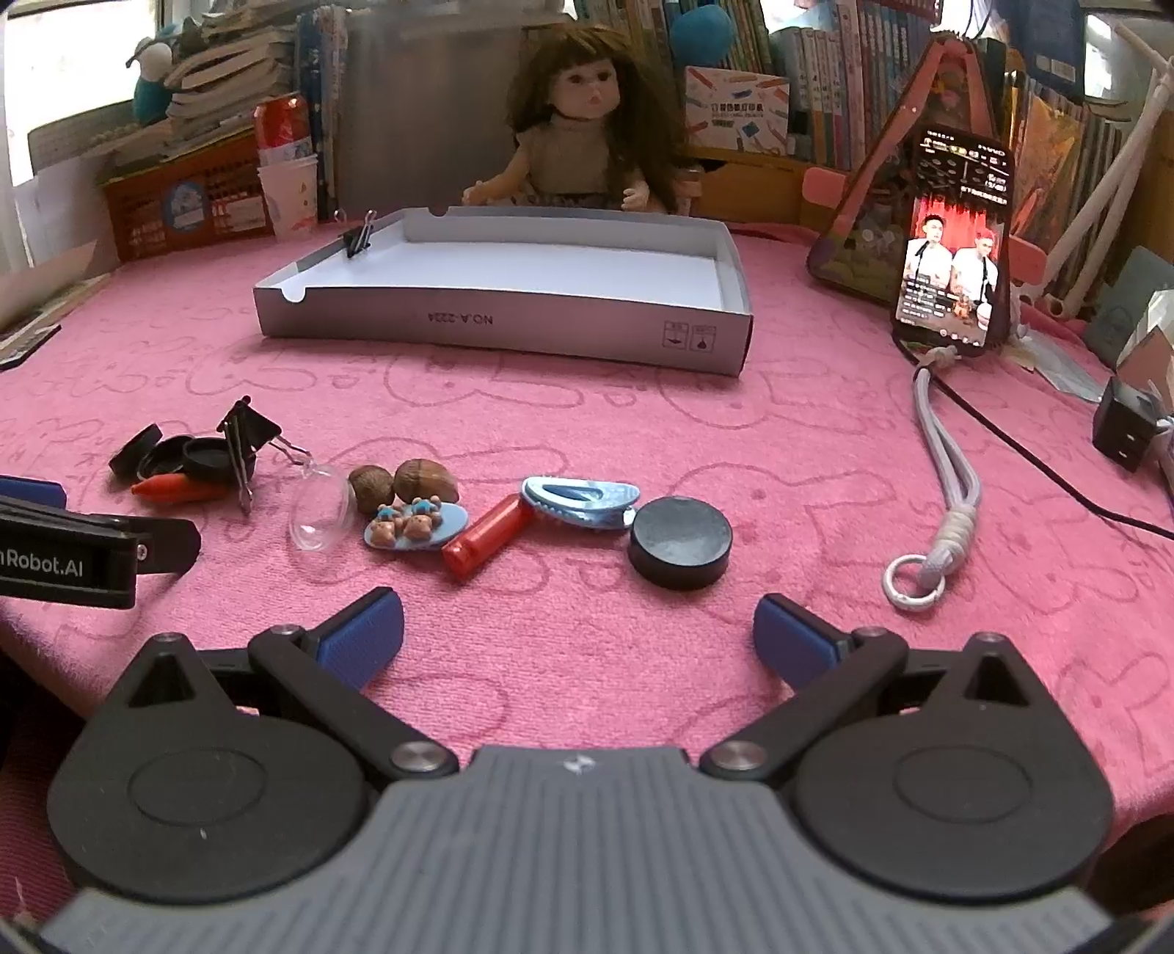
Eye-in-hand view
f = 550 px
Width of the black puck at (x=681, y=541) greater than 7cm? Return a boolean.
false
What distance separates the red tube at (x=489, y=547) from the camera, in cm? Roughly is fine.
about 17cm
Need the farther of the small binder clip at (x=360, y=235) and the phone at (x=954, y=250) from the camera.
the small binder clip
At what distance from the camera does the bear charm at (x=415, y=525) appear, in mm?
about 169mm
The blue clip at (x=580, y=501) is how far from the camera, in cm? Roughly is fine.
about 18cm
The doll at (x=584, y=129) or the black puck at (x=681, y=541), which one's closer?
the black puck
